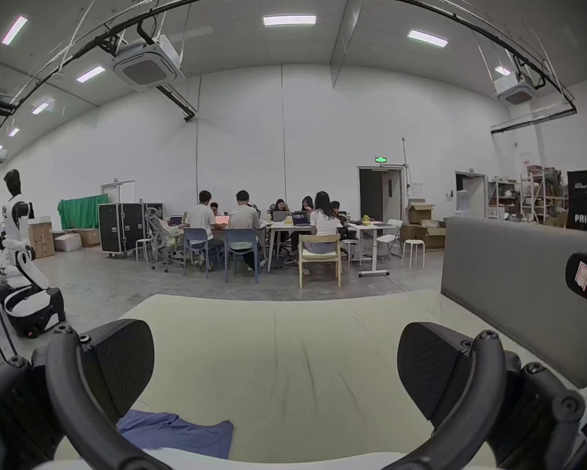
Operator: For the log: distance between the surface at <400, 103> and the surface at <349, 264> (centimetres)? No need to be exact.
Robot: about 551 centimetres
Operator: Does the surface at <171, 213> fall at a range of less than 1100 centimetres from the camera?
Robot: yes
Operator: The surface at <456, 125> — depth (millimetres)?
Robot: about 5691 millimetres
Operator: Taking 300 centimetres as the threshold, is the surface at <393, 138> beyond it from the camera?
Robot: yes
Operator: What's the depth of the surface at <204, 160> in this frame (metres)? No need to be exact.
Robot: about 5.70 metres
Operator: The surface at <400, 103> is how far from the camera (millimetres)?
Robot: about 5575 millimetres
